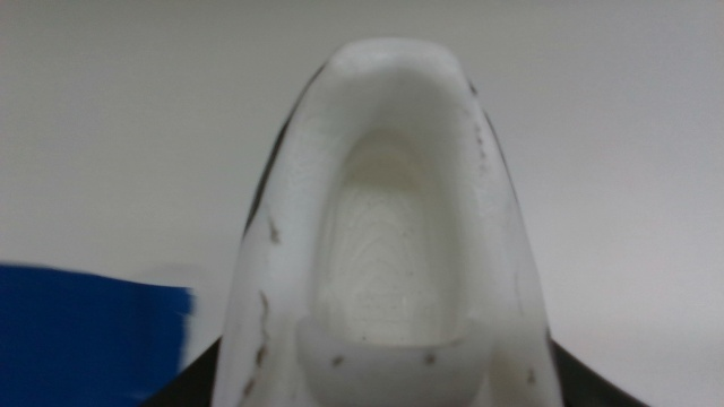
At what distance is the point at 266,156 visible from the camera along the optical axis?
11.81 inches

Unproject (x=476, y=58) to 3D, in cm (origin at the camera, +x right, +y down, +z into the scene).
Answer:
(6.4, -8.1, 28.9)

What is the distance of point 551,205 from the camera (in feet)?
0.860

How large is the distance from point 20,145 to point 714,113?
1.355 ft

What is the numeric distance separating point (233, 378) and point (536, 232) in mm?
205

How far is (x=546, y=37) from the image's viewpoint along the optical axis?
28.5 centimetres

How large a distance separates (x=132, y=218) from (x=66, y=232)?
46 millimetres

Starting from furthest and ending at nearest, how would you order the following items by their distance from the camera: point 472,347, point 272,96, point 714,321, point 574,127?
point 272,96 → point 574,127 → point 714,321 → point 472,347

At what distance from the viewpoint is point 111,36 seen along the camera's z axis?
348 mm

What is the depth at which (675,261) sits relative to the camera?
0.807 feet

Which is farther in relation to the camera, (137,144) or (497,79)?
(137,144)

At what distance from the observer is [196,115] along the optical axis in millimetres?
318

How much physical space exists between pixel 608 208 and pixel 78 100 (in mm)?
329

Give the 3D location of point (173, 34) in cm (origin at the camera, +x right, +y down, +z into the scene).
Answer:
(-12.3, -11.0, 33.6)

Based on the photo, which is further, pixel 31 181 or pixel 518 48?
pixel 31 181

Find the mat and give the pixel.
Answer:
(92, 329)

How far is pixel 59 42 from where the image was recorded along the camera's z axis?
14.02 inches

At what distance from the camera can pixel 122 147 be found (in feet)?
1.061
